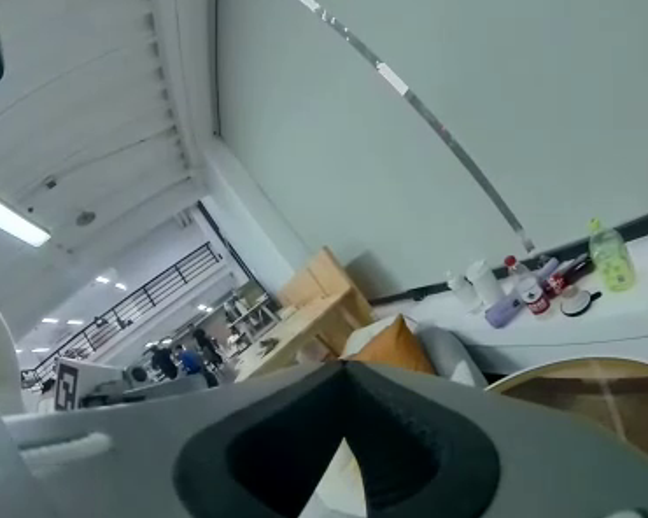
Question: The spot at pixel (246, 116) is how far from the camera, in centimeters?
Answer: 176.2 centimeters.

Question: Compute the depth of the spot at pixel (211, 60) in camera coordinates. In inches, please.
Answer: 63.5 inches.

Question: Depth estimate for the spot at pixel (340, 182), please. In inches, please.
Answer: 54.5 inches.

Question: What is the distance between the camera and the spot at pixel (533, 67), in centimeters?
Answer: 42.5 centimeters.

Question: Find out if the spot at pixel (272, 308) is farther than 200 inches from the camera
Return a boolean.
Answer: False

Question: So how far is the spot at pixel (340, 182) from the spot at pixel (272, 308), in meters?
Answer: 2.587 meters.

